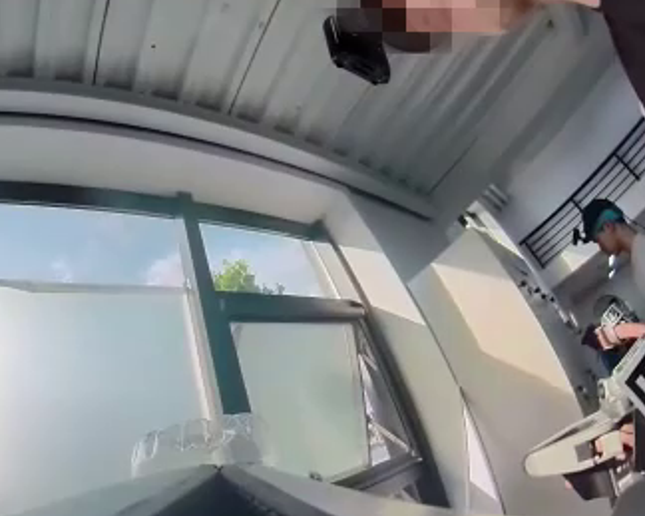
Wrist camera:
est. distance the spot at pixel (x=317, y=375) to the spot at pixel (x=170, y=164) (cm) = 118.0
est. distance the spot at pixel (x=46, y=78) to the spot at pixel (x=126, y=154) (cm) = 55.6
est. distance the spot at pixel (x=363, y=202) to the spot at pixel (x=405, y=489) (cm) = 159.4
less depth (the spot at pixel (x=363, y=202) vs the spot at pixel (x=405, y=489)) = spot at pixel (x=405, y=489)
